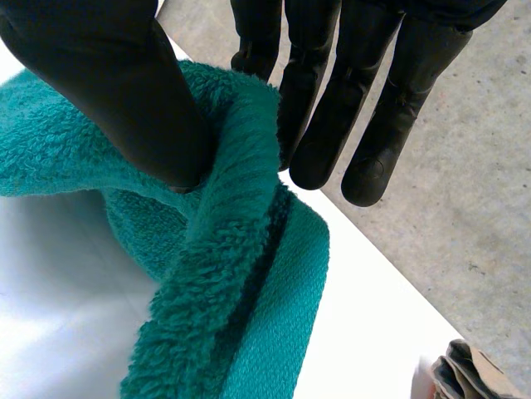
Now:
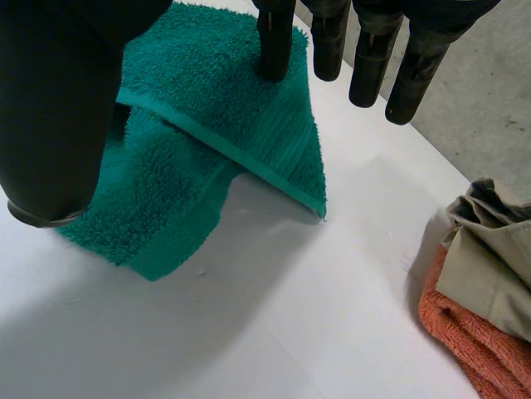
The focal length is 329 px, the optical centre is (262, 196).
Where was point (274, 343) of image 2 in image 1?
out of view
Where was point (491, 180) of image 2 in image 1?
[468, 346]
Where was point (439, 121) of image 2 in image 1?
[411, 259]
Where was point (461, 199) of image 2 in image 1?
[443, 359]
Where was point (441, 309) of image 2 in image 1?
out of view
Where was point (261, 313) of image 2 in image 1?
out of view
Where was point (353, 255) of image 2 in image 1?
out of view
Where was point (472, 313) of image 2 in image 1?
out of view
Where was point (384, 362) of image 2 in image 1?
out of view
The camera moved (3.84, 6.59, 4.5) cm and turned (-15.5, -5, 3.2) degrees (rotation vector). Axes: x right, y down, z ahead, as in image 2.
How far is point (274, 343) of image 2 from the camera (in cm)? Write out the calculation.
Match in image 1: out of view, so can't triangulate
Estimated depth ≈ 17.8 cm
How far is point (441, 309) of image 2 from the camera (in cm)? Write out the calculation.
Match in image 1: out of view, so can't triangulate
Estimated depth ≈ 23.4 cm
